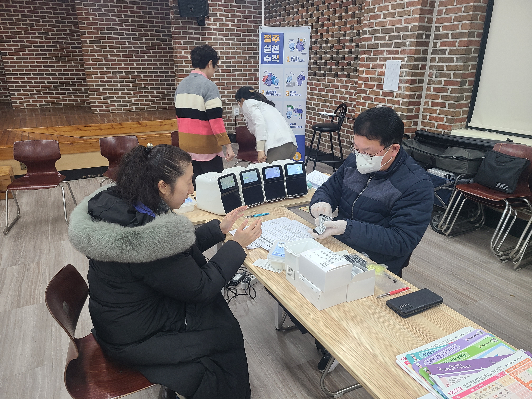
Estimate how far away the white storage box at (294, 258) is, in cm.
139.3
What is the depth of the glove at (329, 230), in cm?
163.6
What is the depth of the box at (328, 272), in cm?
128.2
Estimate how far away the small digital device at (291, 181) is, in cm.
231.9
